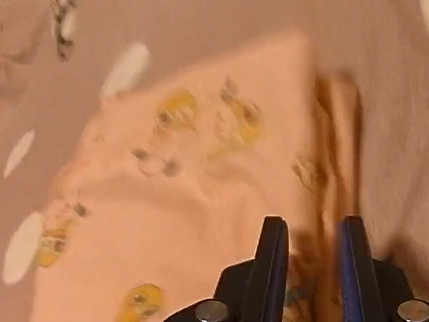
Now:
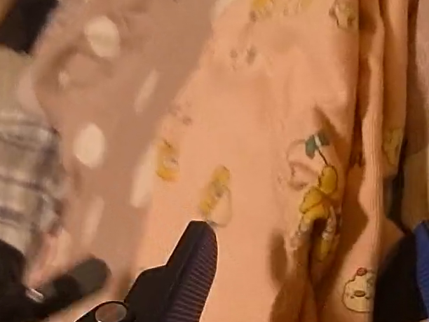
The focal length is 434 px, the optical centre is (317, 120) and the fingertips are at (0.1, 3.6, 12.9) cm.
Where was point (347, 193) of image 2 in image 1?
out of view
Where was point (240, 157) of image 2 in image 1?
[175, 281]
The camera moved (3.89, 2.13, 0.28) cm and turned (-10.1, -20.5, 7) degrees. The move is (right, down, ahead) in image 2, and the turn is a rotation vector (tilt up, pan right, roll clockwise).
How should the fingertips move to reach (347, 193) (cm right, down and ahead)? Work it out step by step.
Same point in image 1: out of view, so can't triangulate
Estimated depth ≈ 12.4 cm
Right of the camera = (x - centre x) * depth / focal length = (347 - 317) * 12.4 / 434 = 0.9 cm
Down from the camera = (y - centre y) * depth / focal length = (193 - 120) * 12.4 / 434 = 2.1 cm
Offset = (right, down, depth) - fingertips = (0.9, 2.1, 12.4) - (0.1, 3.6, 12.9) = (0.8, -1.5, -0.5) cm
Between the fingers? maybe
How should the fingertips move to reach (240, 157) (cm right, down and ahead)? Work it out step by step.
Same point in image 1: (175, 281)
Lens distortion: too large to triangulate
Estimated depth ≈ 16.5 cm
Right of the camera = (x - centre x) * depth / focal length = (240 - 317) * 16.5 / 434 = -2.9 cm
Down from the camera = (y - centre y) * depth / focal length = (157 - 120) * 16.5 / 434 = 1.4 cm
Offset = (right, down, depth) - fingertips = (-2.9, 1.4, 16.5) - (0.1, 3.6, 12.9) = (-3.0, -2.2, 3.6) cm
Between the fingers? no
